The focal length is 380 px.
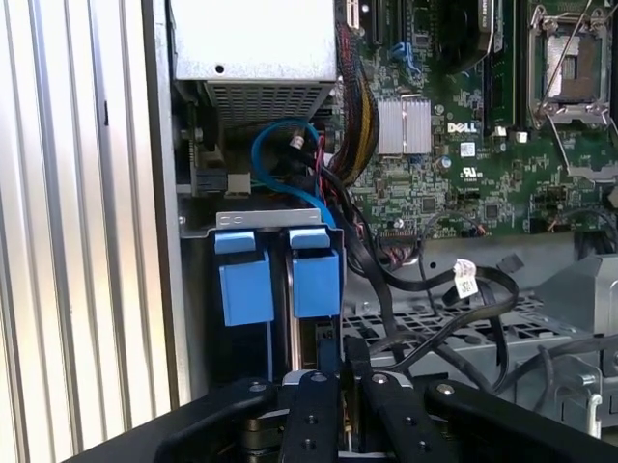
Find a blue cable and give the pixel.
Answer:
(257,154)

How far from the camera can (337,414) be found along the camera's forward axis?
0.094 meters

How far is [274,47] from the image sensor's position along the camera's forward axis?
0.479 ft

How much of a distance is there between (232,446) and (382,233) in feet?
0.749

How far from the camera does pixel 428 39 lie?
0.989 feet

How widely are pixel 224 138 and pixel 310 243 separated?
0.101 meters

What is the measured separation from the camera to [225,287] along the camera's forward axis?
159 millimetres

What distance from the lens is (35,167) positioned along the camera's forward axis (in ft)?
0.940

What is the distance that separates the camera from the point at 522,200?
0.329 m

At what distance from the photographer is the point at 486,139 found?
317 millimetres

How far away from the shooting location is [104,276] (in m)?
0.302

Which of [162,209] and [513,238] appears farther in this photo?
[513,238]

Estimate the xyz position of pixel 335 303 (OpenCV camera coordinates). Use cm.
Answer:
(1.1, 3.0, 16.8)

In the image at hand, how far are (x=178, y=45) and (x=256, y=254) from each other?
0.086 metres

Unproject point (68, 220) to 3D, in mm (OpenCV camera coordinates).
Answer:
(-188, -12, 294)

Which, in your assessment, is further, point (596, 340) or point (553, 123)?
point (553, 123)

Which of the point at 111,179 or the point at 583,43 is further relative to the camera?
the point at 583,43

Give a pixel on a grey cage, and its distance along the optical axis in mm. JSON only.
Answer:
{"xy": [279, 220], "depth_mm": 161}

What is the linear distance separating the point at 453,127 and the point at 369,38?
0.098 meters
